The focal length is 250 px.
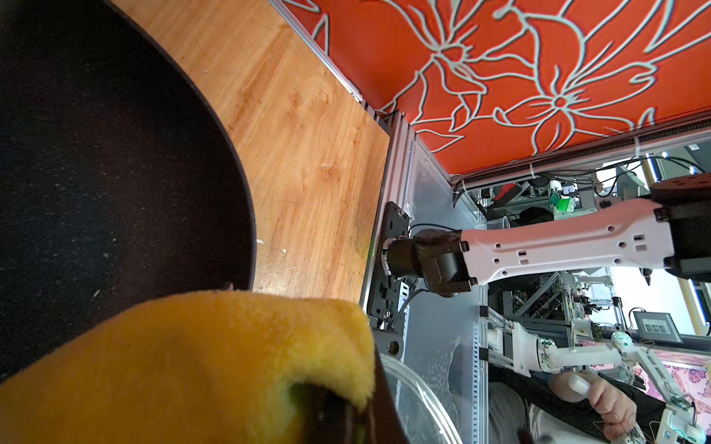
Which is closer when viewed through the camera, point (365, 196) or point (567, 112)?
point (365, 196)

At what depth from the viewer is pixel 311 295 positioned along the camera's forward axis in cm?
32.5

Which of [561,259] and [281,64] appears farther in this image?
[281,64]

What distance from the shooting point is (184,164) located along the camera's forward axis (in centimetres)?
20.2

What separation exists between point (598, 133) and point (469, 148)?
0.801 ft

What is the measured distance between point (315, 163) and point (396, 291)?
9.96 inches

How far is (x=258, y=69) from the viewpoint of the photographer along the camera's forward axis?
1.044 feet

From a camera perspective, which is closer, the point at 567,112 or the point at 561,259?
the point at 561,259

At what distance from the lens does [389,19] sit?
414mm

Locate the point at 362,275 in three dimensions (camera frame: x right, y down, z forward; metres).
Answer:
(0.005, 0.091, 0.400)

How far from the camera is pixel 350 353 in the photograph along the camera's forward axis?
0.223 feet

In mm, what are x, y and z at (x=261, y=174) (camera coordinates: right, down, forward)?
(-118, -45, 300)

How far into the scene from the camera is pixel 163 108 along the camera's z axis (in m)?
0.18

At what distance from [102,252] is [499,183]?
2.445 ft

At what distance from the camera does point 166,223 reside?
0.21 metres

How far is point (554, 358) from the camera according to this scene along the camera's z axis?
81.3cm

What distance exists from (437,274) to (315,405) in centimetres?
31.8

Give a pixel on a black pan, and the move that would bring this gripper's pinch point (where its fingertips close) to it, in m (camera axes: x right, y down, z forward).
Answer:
[97, 153], offset (-0.199, -0.094, 0.092)
